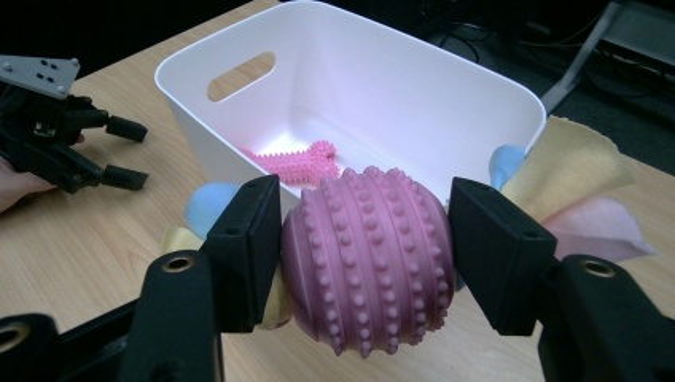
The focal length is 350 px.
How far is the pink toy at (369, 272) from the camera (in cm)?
9.5
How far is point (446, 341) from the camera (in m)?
0.28
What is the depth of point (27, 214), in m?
0.36
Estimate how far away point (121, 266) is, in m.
0.32
